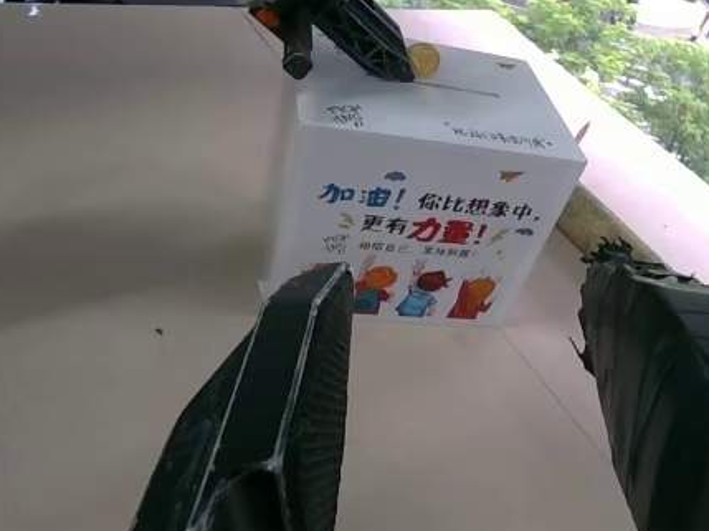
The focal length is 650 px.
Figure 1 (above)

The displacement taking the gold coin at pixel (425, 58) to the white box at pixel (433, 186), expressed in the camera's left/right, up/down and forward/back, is 4 millimeters to the right, 82 millimeters down and 32 millimeters back.
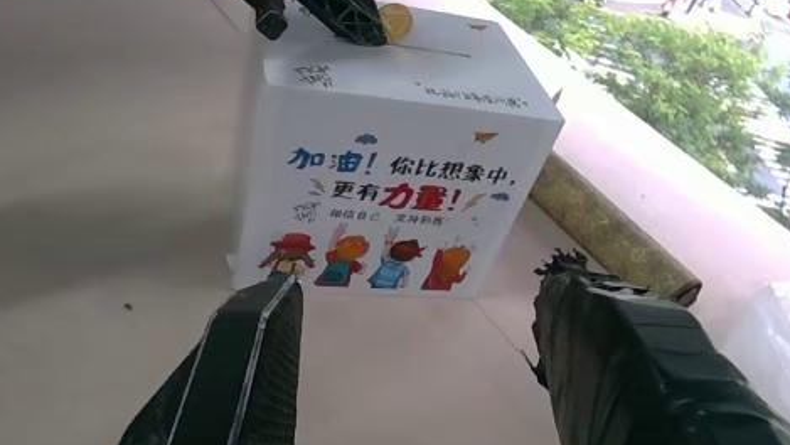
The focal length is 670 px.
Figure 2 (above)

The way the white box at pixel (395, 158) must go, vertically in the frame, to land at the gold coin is up.
